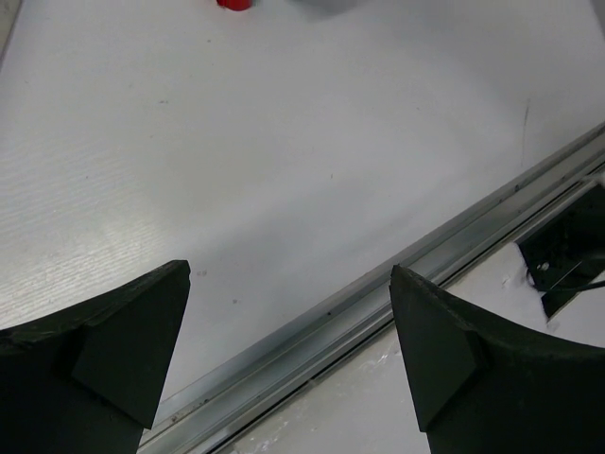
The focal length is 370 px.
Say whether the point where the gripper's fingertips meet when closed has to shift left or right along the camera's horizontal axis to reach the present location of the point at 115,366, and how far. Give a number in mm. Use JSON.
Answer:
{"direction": "left", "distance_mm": 41}

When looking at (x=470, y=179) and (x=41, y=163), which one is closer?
(x=41, y=163)

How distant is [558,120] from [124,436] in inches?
25.05

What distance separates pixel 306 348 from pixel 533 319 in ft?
1.02

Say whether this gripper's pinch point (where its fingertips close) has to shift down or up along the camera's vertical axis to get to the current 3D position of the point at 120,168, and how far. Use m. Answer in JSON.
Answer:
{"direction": "up", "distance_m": 0.070}

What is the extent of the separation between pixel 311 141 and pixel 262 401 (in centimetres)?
26.5

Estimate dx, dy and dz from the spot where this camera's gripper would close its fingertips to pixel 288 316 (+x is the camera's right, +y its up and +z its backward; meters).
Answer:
(-0.007, -0.068, -0.217)

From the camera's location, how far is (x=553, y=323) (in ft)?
1.63

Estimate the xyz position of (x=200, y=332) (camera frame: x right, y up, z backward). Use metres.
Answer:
(-0.092, -0.092, -0.335)

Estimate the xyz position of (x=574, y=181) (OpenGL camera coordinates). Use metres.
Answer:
(0.413, 0.075, -0.558)

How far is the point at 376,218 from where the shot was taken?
16.09 inches

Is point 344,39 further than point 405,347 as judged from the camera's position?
Yes

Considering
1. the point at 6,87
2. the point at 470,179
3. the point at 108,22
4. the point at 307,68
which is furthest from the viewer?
the point at 470,179

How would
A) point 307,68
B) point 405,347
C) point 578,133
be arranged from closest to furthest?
point 405,347, point 307,68, point 578,133

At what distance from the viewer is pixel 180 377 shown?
0.33m

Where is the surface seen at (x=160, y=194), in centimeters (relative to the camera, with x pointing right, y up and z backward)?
(-12.7, 3.2, -33.1)

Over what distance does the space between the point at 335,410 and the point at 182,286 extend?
0.938ft

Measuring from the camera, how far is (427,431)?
104 millimetres

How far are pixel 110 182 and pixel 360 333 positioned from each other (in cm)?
28.8

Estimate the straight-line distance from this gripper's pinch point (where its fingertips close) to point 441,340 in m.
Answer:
0.07

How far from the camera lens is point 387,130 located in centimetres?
42.2

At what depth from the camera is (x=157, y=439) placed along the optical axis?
32.2cm

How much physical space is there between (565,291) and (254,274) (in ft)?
1.42

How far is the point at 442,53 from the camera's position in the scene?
0.46 metres

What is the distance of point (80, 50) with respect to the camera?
31.7 cm

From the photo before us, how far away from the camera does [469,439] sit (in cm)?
8.1

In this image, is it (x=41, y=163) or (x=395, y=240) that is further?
(x=395, y=240)
